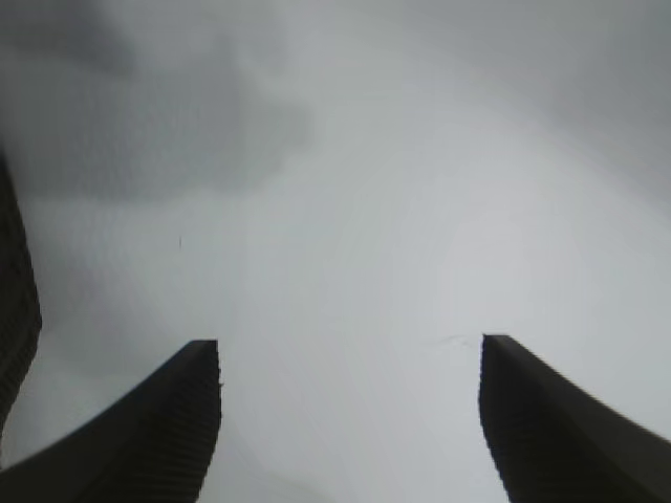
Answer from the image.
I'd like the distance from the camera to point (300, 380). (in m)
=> 0.322m
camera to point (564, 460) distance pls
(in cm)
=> 8.0cm
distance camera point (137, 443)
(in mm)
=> 81mm
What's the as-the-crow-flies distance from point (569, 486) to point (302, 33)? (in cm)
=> 25.2cm
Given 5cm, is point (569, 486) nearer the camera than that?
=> nope
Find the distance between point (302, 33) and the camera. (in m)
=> 0.279m
